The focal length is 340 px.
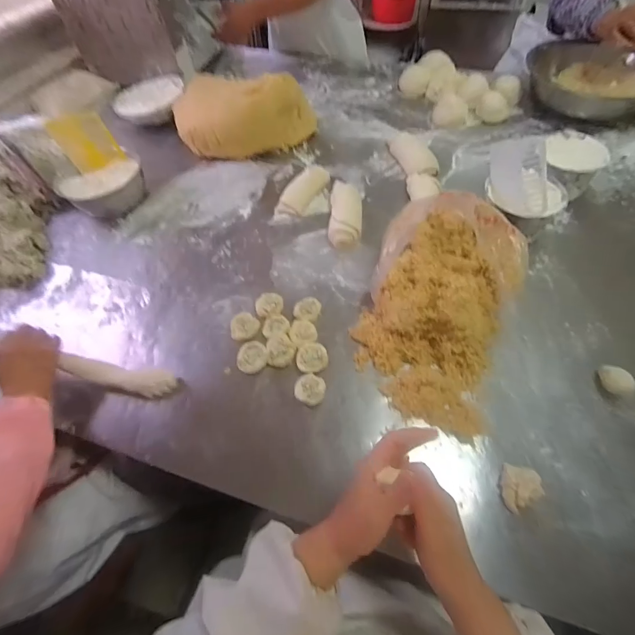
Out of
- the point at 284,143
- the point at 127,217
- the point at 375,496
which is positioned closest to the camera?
the point at 375,496

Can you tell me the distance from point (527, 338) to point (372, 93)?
91.9 cm

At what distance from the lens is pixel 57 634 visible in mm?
565

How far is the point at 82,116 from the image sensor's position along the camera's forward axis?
75.2 cm

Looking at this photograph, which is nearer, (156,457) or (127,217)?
(156,457)

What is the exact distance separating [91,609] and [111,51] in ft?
4.705

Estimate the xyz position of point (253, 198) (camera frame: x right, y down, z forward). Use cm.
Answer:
(-15.7, -29.1, 82.8)

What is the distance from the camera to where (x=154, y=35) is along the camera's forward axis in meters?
0.998

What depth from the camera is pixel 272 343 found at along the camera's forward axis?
1.939ft

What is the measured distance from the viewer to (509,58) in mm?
1789

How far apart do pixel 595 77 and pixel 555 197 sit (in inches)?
26.47

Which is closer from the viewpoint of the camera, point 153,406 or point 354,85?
point 153,406

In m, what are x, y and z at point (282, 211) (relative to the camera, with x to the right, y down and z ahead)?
(-0.081, -0.247, 0.789)

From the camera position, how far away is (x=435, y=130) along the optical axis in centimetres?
95.0

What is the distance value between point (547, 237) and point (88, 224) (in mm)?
1045

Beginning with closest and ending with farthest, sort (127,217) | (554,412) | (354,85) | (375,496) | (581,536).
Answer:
(375,496), (581,536), (554,412), (127,217), (354,85)

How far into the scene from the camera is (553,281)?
2.116ft

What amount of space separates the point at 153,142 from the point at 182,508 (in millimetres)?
1010

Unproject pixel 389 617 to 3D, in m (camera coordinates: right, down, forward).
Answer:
(0.090, 0.372, 0.425)

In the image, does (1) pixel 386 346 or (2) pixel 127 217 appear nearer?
(1) pixel 386 346

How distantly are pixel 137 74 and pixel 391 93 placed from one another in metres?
0.827

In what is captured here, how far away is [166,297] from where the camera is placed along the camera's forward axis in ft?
2.257

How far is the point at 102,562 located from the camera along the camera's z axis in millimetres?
624
